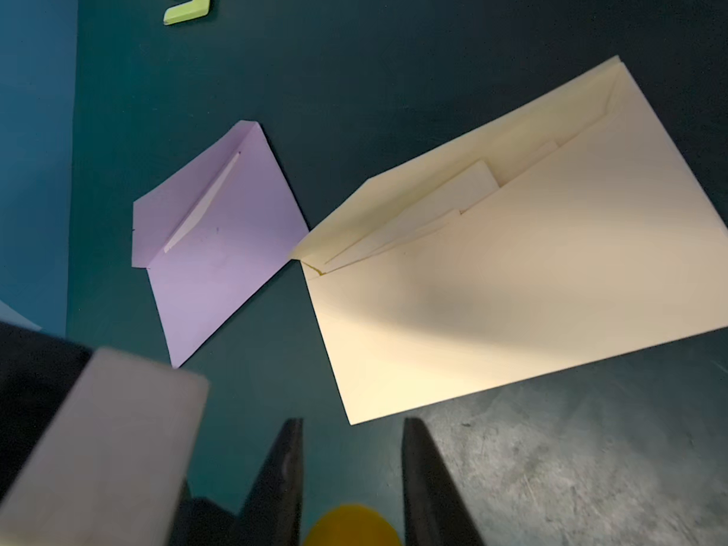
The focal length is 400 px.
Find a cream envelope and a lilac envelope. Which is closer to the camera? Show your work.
Cream envelope: at (587, 262), depth ≈ 19.1 cm
Lilac envelope: at (219, 222), depth ≈ 36.0 cm
Comparison: 19.1 < 36.0
Answer: cream envelope
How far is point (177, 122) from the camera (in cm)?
41.6
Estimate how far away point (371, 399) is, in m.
0.261
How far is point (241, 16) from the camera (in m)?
0.357
